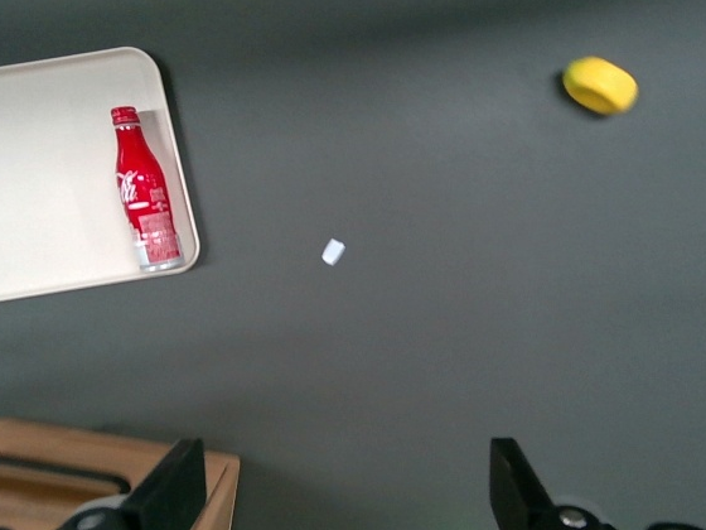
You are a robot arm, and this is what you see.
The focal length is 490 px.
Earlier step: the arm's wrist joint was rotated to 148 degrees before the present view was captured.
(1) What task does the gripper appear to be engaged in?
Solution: It appears to be sorting or tidying objects on a grey surface, possibly by using the tray.
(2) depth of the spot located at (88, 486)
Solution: about 555 millimeters
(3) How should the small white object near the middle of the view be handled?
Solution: Pinch it gently and precisely.
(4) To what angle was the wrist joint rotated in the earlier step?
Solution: The wrist joint was rotated to 148 degrees.
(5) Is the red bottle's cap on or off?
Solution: The cap is on.
